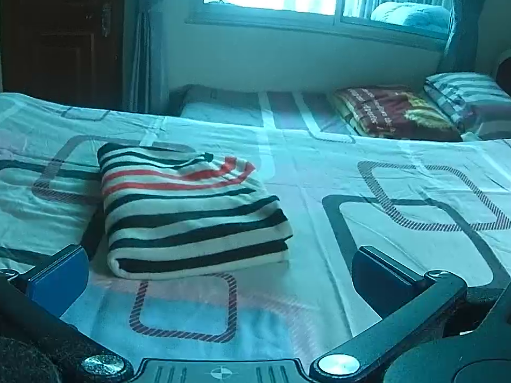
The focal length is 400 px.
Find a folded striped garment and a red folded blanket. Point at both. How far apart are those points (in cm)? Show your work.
Folded striped garment: pixel (192, 211), depth ≈ 45.5 cm
Red folded blanket: pixel (389, 112), depth ≈ 169.4 cm
Gap in the image plane ≈ 83.2 cm
Depth gap = 169.4 - 45.5 = 123.9 cm
Distance = sqrt(gap in the image plane^2 + depth gap^2) = sqrt(83.2^2 + 123.9^2) = 149.2 cm
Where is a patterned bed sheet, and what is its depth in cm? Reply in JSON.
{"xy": [410, 227], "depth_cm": 52.5}
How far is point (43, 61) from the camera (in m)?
2.17
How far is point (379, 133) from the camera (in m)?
1.61
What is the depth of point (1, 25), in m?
2.08
